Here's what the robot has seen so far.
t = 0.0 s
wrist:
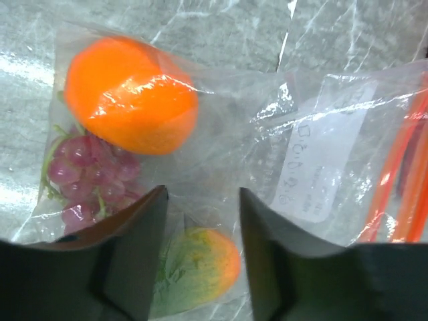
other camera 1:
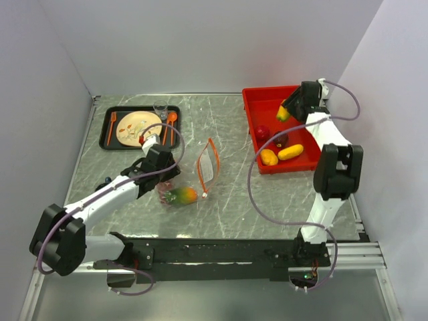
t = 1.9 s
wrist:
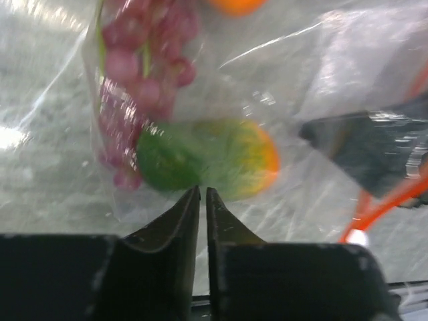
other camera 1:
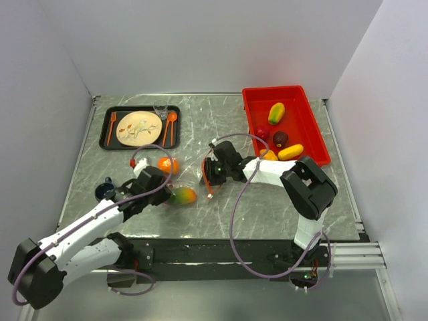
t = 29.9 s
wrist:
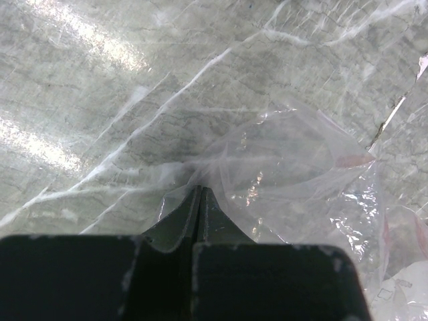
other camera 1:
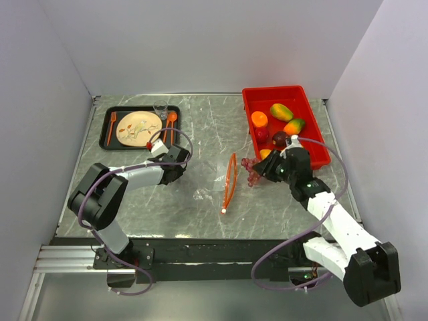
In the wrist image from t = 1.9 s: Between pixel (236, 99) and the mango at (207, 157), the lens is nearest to the mango at (207, 157).
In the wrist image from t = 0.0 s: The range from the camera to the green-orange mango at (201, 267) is 8.4 in.
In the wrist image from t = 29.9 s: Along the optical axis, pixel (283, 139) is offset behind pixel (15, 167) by 1.4 in.
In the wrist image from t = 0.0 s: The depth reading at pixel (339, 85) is 11.8 in.
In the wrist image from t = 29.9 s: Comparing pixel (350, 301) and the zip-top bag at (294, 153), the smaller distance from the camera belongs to pixel (350, 301).
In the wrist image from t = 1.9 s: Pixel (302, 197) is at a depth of 11.8 in.
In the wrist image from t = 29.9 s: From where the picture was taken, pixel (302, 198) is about 7.0 in away.
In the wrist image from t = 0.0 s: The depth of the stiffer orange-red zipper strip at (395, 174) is 14.3 in.
